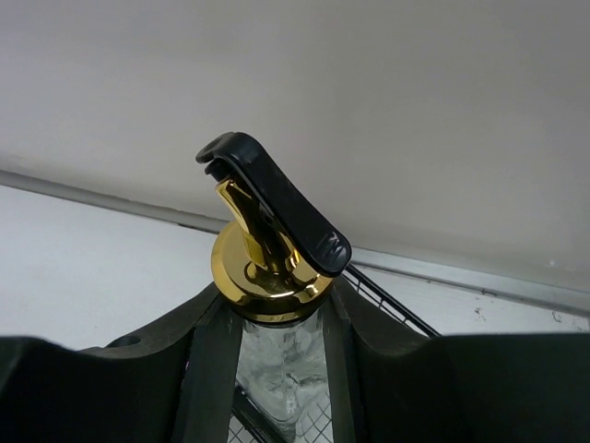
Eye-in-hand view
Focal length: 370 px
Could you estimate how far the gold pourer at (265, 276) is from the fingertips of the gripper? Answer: about 0.050 m
